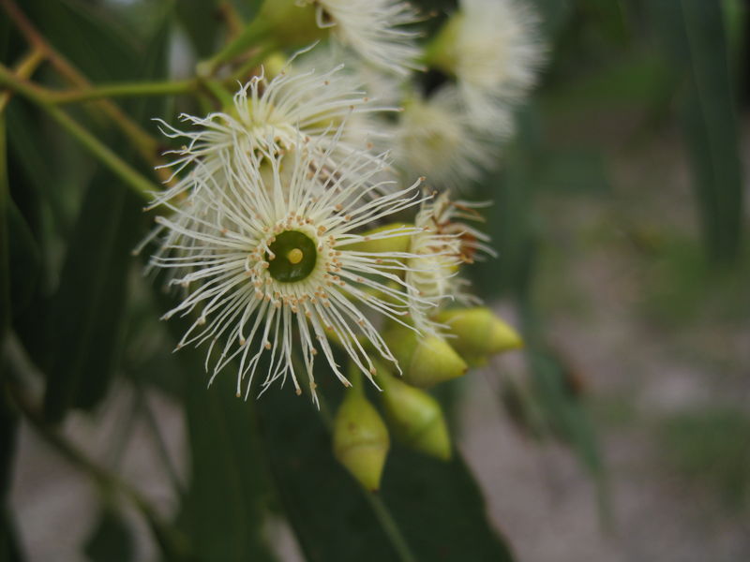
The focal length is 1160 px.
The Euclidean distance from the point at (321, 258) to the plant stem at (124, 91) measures 0.033 m.
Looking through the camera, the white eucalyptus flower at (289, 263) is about 0.120 m away.
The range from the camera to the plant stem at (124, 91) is 0.132 m.
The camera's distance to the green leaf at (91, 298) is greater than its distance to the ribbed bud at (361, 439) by 0.034 m.
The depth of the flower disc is 0.118 m.
